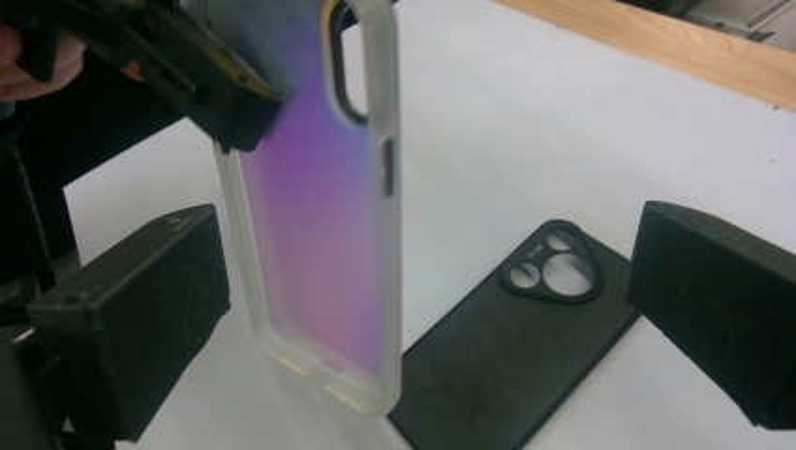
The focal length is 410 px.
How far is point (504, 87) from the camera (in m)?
0.38
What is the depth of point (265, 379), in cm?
25.3
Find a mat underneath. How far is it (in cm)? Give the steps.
Pixel: (507, 345)
Endpoints: (464, 298), (564, 398)
Span in the image = sqrt((564 - 464)^2 + (398 - 298)^2) = 141 px
Physical span: about 7.4 cm
Depth = focal length * physical span / span in the image = 410 * 7.4 / 141 = 21.5 cm
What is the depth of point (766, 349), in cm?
6.5
